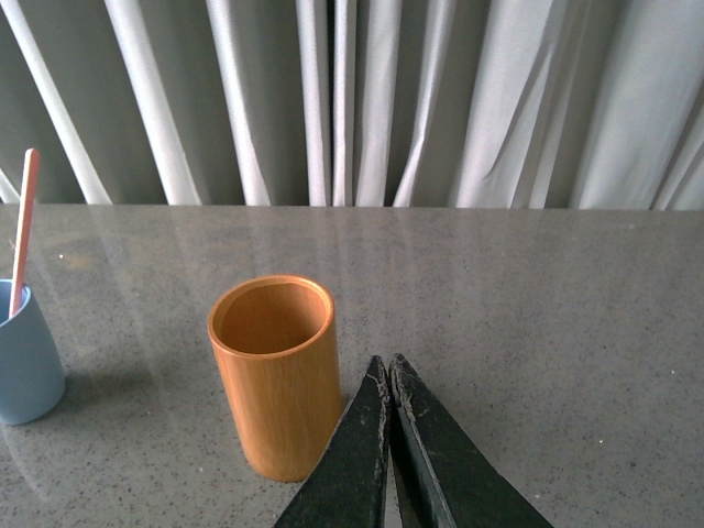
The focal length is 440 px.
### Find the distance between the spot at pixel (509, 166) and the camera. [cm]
The depth is 61.7 centimeters.

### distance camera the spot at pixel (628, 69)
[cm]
54.6 centimeters or so.

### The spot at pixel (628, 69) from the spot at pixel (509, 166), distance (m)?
The distance is about 0.179 meters.

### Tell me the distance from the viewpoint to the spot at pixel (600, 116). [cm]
Estimated at 59.6 centimeters.

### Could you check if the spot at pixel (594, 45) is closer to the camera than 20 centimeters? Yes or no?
no

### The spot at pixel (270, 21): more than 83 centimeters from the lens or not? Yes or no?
no

